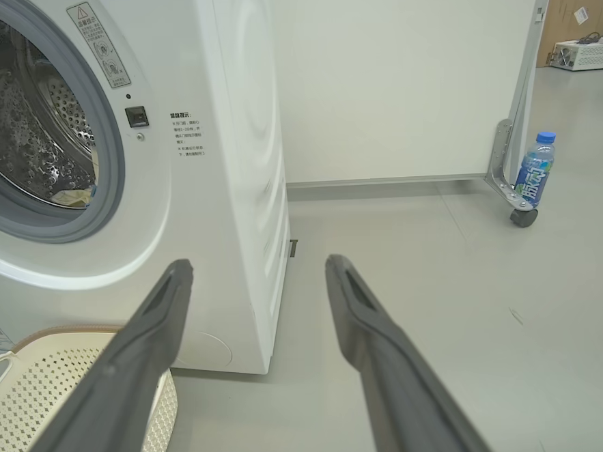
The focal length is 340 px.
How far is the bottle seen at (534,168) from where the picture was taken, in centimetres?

Relative to the camera, the bottle seen at (534,168) sits at a depth of 96.1 cm.

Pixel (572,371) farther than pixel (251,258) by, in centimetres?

The depth offset of pixel (572,371) relative to pixel (251,258) is 13.5 cm.

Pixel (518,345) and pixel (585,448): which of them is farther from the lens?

Seen from the camera, of pixel (518,345) and pixel (585,448) the further one is pixel (518,345).

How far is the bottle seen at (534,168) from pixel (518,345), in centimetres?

distance from the bottle seen at (534,168) to pixel (518,345) is roughly 54.1 cm

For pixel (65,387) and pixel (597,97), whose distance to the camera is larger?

Between pixel (65,387) and pixel (597,97), the object deeper in the scene is pixel (597,97).

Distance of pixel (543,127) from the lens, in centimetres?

Relative to the camera, pixel (543,127) sits at a depth of 151.9 cm.

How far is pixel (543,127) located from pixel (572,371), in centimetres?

The vector from pixel (543,127) to pixel (572,371) has a length of 127.1 cm.

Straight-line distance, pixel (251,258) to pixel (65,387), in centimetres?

As the crow flies, pixel (251,258) to pixel (65,387) is 44.6 cm.

